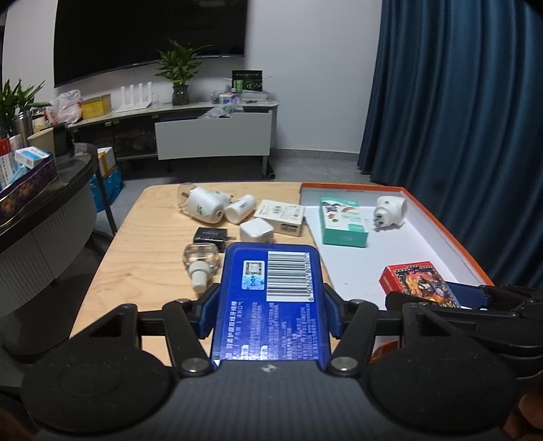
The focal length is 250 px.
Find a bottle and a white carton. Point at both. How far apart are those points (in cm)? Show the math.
Bottle: pixel (238, 210), depth: about 40.2 cm
White carton: pixel (285, 218), depth: about 39.8 cm
Offset in the image plane: about 7.6 cm
Depth offset = 40.2 - 39.8 = 0.4 cm
Distance = sqrt(offset in the image plane^2 + depth offset^2) = sqrt(7.6^2 + 0.4^2) = 7.6 cm
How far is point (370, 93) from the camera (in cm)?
151.3
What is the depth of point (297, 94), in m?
1.513
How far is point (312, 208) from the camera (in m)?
0.471
